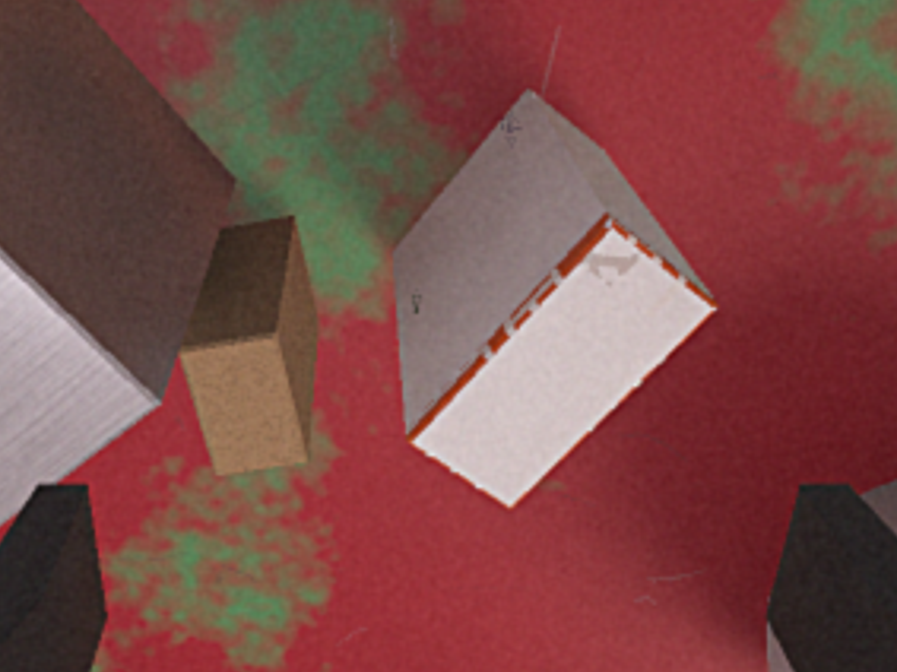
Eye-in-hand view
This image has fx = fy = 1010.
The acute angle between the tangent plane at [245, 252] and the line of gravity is 0 degrees.
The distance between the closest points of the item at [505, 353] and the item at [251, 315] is 2.2 centimeters.
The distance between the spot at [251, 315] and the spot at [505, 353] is 5.7 centimeters.
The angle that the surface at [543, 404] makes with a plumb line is 90 degrees.
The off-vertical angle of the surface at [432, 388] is 1 degree.
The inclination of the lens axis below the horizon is 63 degrees.
